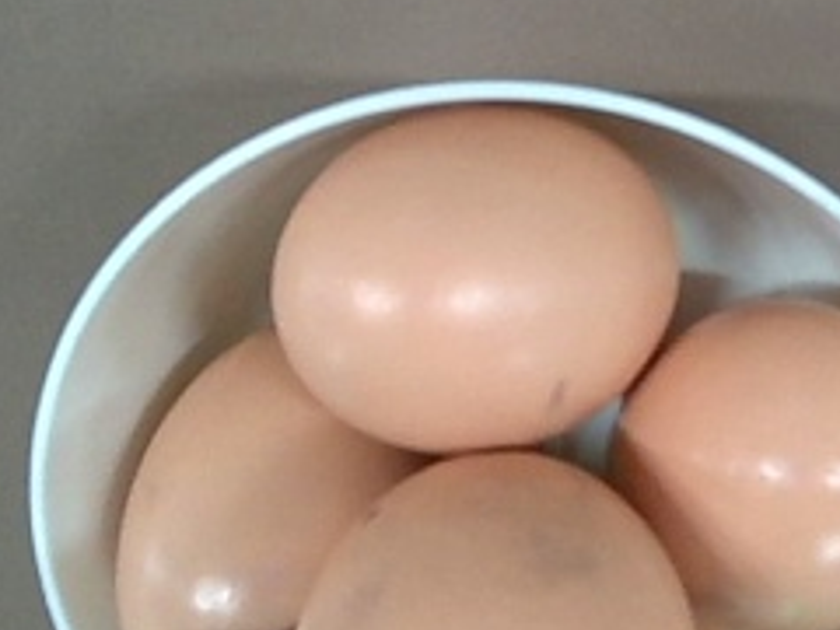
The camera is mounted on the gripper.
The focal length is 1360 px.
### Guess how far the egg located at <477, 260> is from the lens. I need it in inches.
It's roughly 5.8 inches from the lens.

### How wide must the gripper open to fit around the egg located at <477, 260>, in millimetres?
It measures about 47 millimetres.

